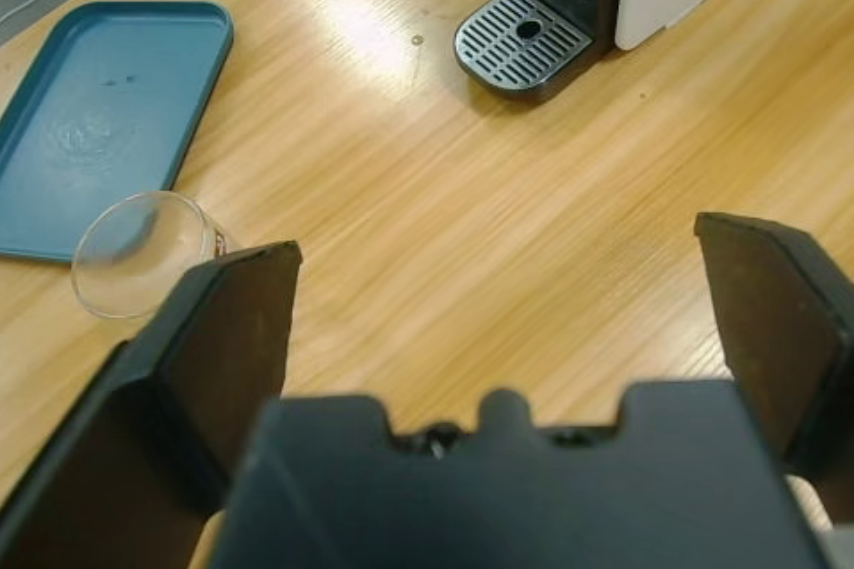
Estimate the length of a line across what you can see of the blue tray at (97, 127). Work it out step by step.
Actual size ≈ 24.0 cm
Edge pixels: (27, 258), (167, 2)
Size in pixels = √((167 − 27)² + (258 − 2)²) = 292 px
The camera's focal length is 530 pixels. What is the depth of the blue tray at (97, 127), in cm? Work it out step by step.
Depth = focal length × actual size ÷ size in pixels = 530 × 24.0 ÷ 292 = 43.6 cm
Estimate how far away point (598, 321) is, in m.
0.32
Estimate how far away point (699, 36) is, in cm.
39.1
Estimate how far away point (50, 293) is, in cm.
36.4
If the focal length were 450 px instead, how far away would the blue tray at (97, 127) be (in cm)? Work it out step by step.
Depth = focal length × actual size ÷ size in pixels = 450 × 24.0 ÷ 292 = 37.0 cm
